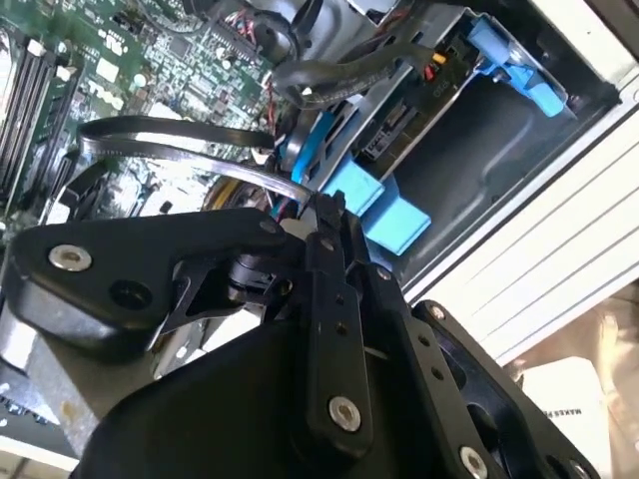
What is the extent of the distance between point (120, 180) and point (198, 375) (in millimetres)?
309

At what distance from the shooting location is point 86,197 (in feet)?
0.926

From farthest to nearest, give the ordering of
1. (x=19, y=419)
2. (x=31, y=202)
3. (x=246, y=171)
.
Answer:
(x=31, y=202) > (x=19, y=419) > (x=246, y=171)

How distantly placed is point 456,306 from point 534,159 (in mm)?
280

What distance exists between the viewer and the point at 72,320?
63 mm

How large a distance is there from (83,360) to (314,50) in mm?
273

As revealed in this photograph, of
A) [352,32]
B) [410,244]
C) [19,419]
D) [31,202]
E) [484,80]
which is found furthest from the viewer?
[31,202]

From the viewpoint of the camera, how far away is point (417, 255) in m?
0.211

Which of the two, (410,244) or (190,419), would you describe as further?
(410,244)

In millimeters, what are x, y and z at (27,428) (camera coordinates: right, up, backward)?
(-222, -145, -299)

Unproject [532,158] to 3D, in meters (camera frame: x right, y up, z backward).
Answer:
(0.098, 0.037, -0.179)

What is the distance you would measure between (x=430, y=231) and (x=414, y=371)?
0.472ft

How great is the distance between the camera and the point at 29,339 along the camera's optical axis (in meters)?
0.065

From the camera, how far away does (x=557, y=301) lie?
1.388ft

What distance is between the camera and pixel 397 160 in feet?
0.593

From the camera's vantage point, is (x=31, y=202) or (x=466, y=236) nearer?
(x=466, y=236)

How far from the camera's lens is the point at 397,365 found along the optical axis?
86 mm

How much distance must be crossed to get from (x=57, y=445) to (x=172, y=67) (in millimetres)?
298

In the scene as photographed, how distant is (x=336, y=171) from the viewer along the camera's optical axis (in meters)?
0.182

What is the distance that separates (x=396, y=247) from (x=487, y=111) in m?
0.105

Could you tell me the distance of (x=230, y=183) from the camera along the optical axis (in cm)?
25.8

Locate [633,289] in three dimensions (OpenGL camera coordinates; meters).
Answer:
(0.520, -0.084, -0.644)

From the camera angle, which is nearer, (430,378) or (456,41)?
(430,378)
